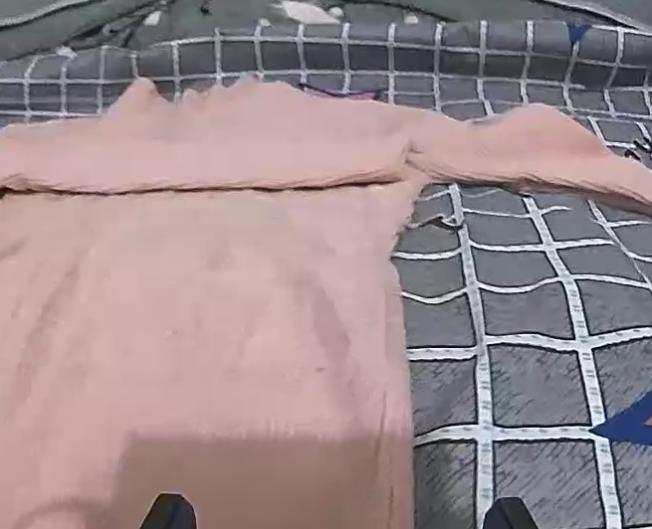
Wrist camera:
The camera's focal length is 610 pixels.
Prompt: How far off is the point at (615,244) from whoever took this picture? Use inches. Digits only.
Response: 11.0

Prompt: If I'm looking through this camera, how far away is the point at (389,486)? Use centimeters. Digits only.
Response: 18.4

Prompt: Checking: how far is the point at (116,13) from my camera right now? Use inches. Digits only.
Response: 24.2

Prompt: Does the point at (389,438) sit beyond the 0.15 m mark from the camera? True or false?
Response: True

